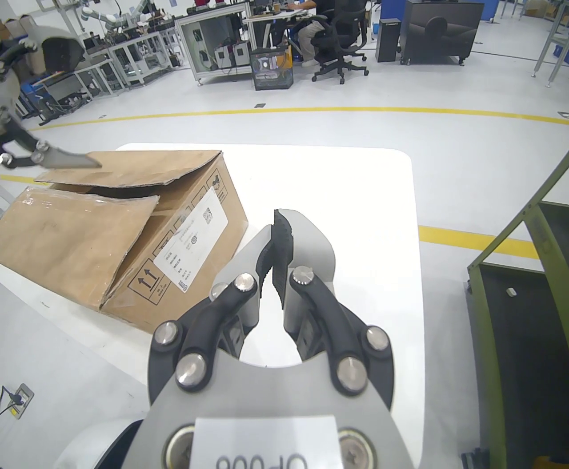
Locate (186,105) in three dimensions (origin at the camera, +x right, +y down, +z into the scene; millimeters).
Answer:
(-1162, -1622, 2724)

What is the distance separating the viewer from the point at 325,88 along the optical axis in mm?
2328

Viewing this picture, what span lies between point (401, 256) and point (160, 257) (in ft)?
1.11

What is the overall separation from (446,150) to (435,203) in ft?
1.82

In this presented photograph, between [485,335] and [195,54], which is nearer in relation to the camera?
[485,335]

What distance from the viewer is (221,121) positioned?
88.12 inches

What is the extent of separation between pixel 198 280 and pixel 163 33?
5.76 metres

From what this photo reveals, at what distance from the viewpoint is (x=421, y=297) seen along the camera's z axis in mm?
286

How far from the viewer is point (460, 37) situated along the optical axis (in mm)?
2123

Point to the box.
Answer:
[111,231]

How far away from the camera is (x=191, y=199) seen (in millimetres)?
258

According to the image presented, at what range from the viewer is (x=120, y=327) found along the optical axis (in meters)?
0.33

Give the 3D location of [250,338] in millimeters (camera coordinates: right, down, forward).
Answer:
(-36, 152, 295)

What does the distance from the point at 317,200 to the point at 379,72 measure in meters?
2.94

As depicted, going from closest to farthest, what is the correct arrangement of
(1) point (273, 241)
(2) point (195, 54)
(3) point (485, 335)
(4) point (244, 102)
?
(1) point (273, 241) → (3) point (485, 335) → (4) point (244, 102) → (2) point (195, 54)

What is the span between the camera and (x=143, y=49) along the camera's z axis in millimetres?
3898

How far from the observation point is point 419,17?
7.014ft

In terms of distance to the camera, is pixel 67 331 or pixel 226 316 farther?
pixel 67 331
